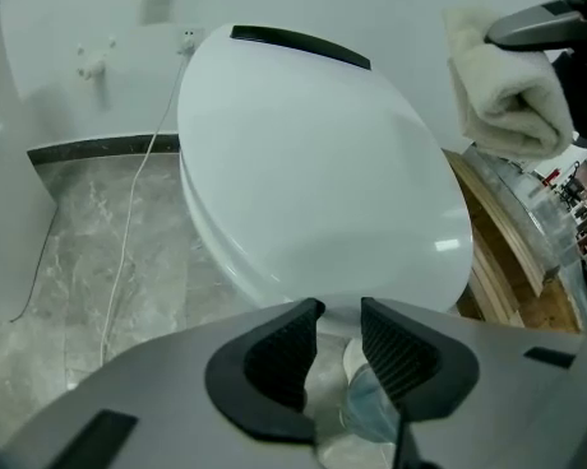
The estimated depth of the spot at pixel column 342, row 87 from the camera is 24.4 centimeters.
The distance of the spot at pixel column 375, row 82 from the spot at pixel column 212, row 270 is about 63.3 centimeters.
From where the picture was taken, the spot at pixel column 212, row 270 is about 56.4 centimeters away.
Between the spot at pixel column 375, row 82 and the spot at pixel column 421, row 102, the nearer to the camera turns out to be the spot at pixel column 375, row 82.
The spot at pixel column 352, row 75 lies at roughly 27.5 centimeters from the camera.
